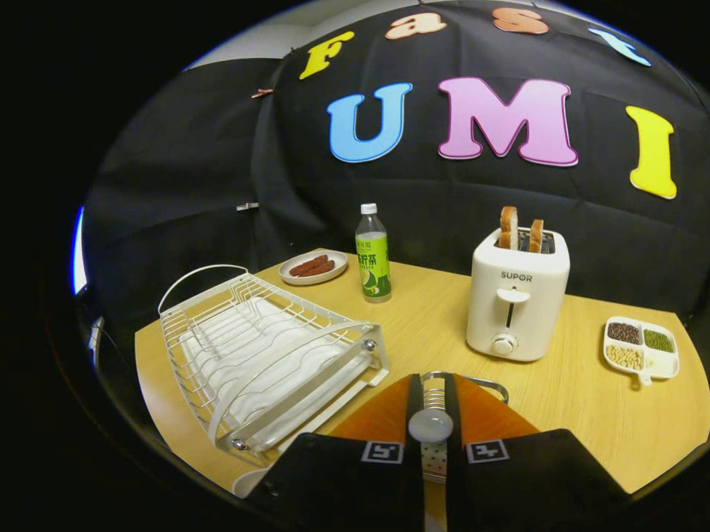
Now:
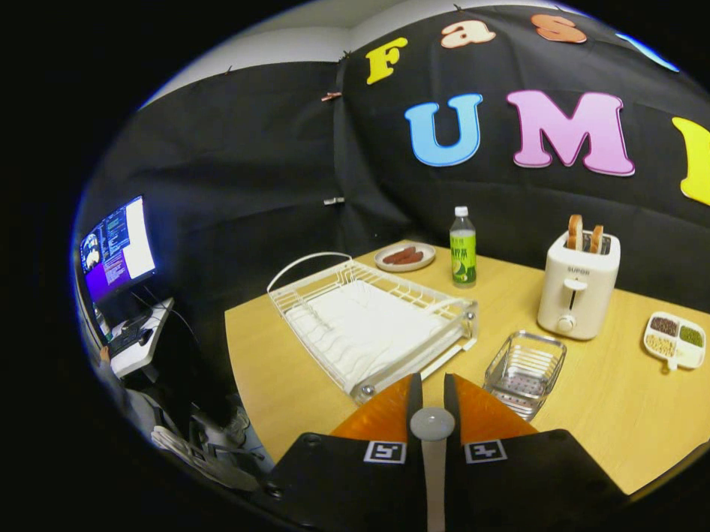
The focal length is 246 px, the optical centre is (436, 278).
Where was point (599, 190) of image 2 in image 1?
[535, 182]
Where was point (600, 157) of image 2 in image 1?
[539, 147]
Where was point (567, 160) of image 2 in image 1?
[500, 150]
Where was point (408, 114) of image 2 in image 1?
[331, 107]
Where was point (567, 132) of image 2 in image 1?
[503, 119]
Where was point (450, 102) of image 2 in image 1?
[377, 92]
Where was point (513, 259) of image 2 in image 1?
[437, 266]
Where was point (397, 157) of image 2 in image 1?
[313, 154]
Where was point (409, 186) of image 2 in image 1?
[323, 186]
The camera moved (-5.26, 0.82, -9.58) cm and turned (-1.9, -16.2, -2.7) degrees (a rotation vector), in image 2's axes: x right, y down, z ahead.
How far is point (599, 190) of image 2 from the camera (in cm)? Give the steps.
Same point in image 1: (535, 182)
Lens distortion: too large to triangulate
Depth by eye ≈ 52.3 cm
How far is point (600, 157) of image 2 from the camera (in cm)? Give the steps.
Same point in image 1: (539, 147)
Lens distortion: too large to triangulate
Depth by eye ≈ 47.1 cm
